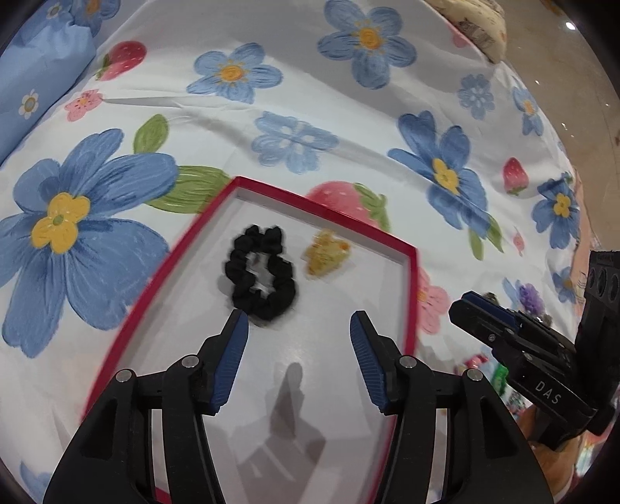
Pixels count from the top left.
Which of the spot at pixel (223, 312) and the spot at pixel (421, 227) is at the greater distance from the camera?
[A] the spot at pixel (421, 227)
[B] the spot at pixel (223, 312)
A

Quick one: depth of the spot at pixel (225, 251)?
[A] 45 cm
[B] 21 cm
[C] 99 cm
B

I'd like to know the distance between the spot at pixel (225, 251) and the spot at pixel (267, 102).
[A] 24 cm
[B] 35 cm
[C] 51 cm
A

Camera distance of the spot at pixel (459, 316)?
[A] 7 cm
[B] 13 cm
B

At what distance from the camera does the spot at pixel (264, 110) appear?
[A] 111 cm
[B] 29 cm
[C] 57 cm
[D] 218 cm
B

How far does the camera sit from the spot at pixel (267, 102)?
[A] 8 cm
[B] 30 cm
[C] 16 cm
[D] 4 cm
B

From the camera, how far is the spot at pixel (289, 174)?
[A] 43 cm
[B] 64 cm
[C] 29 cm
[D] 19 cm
C

